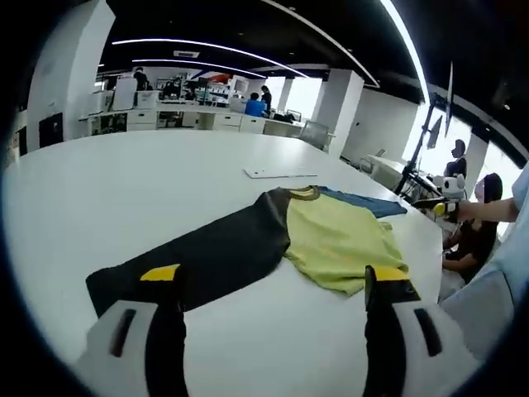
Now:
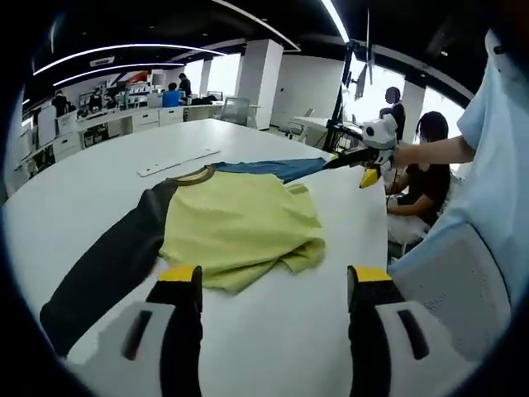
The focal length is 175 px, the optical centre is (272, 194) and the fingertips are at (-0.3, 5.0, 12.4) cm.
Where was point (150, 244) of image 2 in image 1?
[279, 243]
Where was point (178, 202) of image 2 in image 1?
[294, 212]
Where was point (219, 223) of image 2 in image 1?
[332, 239]
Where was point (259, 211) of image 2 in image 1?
[362, 236]
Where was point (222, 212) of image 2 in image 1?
[333, 230]
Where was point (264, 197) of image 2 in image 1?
[362, 225]
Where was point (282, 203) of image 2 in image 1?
[378, 234]
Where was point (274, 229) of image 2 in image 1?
[378, 253]
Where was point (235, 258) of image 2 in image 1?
[349, 269]
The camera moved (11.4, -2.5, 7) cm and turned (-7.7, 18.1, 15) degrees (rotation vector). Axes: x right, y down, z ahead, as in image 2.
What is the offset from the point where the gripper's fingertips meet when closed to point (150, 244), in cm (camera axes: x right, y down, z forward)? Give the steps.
Same point in image 1: (279, 243)
Lens distortion: too large to triangulate
Estimated depth ≈ 20.0 cm
Right of the camera ≈ -17.9 cm
Down from the camera ≈ 7.3 cm
Offset = (right, down, depth) − fingertips = (-17.9, 7.3, 20.0) − (-0.3, 5.0, 12.4) = (-17.6, 2.3, 7.6) cm
If I closed now, would that point be between the fingertips? no
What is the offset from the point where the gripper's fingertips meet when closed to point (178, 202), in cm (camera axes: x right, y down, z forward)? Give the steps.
Same point in image 1: (294, 212)
Lens distortion: too large to triangulate
Estimated depth ≈ 29.2 cm
Right of the camera ≈ -17.7 cm
Down from the camera ≈ 1.5 cm
Offset = (right, down, depth) − fingertips = (-17.7, 1.5, 29.2) − (-0.3, 5.0, 12.4) = (-17.4, -3.5, 16.8) cm
If I closed now, would that point be between the fingertips? no
